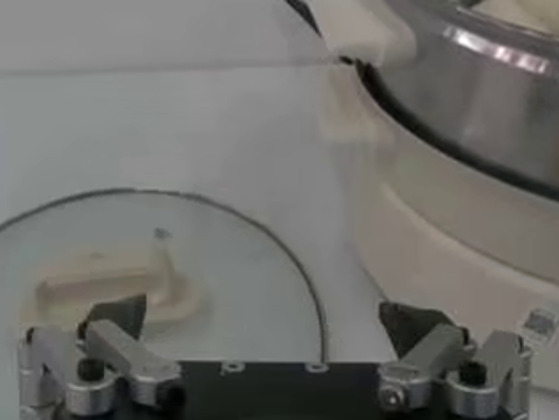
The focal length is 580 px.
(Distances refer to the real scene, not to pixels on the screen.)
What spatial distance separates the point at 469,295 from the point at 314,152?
0.779ft

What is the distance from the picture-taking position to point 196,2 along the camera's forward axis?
24.15 inches

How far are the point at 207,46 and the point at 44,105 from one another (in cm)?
19.1

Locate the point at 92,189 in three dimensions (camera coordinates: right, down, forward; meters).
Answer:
(-0.163, -0.018, 0.493)

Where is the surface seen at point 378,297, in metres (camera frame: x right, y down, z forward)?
(0.070, 0.062, 0.431)

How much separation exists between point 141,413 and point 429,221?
0.826ft

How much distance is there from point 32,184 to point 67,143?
6.2 cm

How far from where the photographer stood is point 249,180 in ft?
1.698

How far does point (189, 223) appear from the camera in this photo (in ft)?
1.535

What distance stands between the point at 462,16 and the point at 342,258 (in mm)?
223

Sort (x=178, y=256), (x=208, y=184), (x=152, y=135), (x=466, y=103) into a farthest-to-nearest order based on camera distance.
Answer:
(x=152, y=135)
(x=208, y=184)
(x=178, y=256)
(x=466, y=103)

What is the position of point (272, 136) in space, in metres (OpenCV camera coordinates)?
(-0.008, -0.073, 0.572)

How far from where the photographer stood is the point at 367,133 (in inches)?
13.90

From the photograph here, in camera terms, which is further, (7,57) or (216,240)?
(7,57)

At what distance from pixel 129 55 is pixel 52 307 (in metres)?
0.369

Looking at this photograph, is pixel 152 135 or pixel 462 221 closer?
pixel 462 221

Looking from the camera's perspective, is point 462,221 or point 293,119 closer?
point 462,221

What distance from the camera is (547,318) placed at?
0.341 m

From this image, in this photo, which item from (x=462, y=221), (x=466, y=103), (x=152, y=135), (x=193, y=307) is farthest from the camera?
(x=152, y=135)

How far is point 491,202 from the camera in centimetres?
31.7

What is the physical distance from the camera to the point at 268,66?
67.4 centimetres

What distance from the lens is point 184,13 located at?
61.8 centimetres

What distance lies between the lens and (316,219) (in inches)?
19.17
